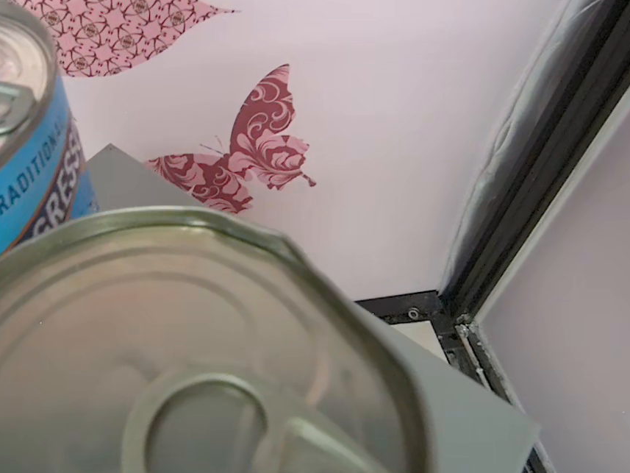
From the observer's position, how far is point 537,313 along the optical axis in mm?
584

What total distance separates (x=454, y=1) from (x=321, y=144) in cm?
14.6

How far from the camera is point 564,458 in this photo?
0.581m

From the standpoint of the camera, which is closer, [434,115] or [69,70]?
[69,70]

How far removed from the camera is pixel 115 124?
1.270 ft

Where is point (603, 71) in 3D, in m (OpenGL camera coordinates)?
(0.196, 0.113, -0.426)

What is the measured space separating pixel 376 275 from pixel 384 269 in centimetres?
1.2

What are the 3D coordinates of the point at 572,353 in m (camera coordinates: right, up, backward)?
(0.218, -0.096, -0.547)

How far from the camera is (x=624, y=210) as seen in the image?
1.540 ft

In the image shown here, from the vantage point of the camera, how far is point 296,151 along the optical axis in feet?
1.550

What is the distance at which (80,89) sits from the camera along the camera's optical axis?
0.351 metres

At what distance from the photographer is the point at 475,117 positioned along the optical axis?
50.3 cm

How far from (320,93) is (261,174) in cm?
9.5

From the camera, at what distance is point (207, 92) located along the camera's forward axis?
0.394 meters

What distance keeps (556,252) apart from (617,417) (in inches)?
5.22

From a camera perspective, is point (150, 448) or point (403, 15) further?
point (403, 15)

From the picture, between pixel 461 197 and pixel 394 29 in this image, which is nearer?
pixel 394 29
